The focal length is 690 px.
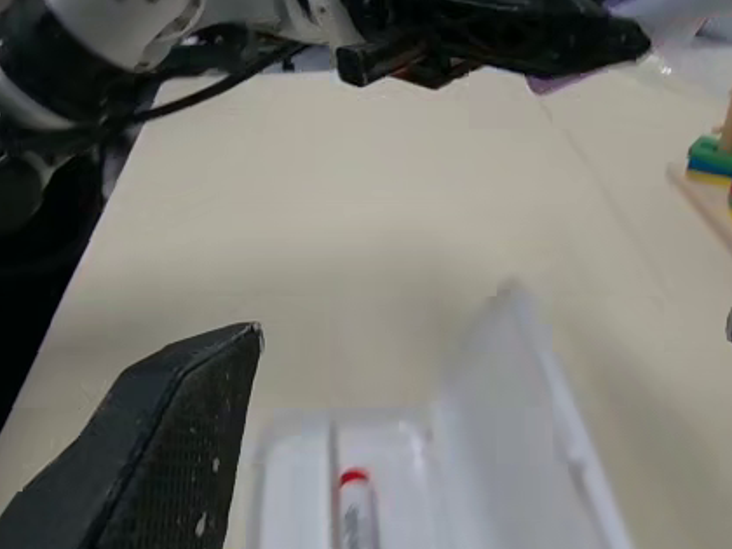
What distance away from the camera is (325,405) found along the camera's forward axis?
14.95 inches

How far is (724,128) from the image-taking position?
1.738 ft

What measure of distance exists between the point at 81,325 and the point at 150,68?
20.8 cm

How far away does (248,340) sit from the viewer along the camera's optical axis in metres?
0.10

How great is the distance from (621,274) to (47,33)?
368 mm

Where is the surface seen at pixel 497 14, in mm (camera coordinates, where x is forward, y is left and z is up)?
(212, -41, 81)

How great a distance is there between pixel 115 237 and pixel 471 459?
33.4 centimetres

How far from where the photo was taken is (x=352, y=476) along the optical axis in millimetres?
342

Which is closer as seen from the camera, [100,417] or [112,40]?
[100,417]

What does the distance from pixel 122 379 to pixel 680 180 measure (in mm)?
558

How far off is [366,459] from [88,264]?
0.27 m

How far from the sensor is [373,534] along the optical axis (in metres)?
0.32

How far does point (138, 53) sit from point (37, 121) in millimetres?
55

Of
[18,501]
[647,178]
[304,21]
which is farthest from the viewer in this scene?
[647,178]

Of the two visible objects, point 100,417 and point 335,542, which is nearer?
point 100,417

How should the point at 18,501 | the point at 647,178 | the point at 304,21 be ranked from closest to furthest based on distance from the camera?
the point at 18,501, the point at 304,21, the point at 647,178

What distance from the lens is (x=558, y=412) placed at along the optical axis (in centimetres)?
23.5

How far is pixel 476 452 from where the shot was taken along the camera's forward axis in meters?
0.31

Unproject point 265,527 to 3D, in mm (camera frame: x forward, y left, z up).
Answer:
(322, 45, -117)

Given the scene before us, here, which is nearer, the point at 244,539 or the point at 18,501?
the point at 18,501

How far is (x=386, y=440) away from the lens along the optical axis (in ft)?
1.18

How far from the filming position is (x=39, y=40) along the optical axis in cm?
28.5

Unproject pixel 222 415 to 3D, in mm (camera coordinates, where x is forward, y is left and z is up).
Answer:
(86, 17, -17)
